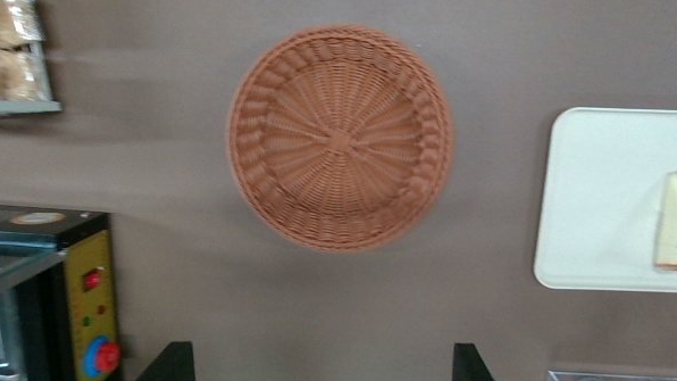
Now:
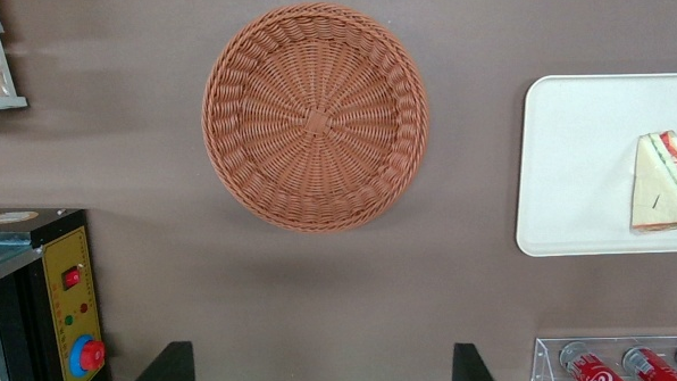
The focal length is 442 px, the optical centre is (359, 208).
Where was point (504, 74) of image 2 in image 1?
[532, 103]
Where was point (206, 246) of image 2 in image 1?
[223, 256]
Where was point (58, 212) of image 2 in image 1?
[83, 214]
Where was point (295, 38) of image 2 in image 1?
[324, 57]
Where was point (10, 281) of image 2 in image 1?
[34, 282]
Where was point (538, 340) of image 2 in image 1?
[551, 373]
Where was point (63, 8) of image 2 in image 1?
[101, 18]
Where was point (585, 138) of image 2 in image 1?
[611, 172]
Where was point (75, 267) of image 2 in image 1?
[96, 270]
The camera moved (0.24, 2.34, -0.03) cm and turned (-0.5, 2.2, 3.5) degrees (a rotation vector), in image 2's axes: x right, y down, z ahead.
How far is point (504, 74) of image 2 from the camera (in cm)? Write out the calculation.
Match in image 1: (532, 103)
Lens distortion: small
Corrected for the turn = (532, 103) rotated by (0.5, -2.2, -3.5) degrees = (506, 91)
Parallax in y = 91 - 74 = 17 px
Pixels from centre = 91 - 208 = -117 px
Depth = (focal length × move down - pixels from centre × move ahead) / parallax = (442 × 2.34 - (-117) × (-0.03)) / 17 = (1034.28 - 3.51) / 17 = 1030.77 / 17 = 60.6 cm
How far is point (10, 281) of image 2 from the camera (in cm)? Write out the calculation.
Match in image 1: (34, 282)
Lens distortion: small
Corrected for the turn = (34, 282) rotated by (0.5, -2.2, -3.5) degrees = (13, 301)
Parallax in y = 301 - 281 = 20 px
Pixels from centre = 301 - 208 = 93 px
Depth = (focal length × move down - pixels from centre × move ahead) / parallax = (442 × 2.34 - 93 × (-0.03)) / 20 = (1034.28 - (-2.79)) / 20 = 1037.07 / 20 = 51.9 cm
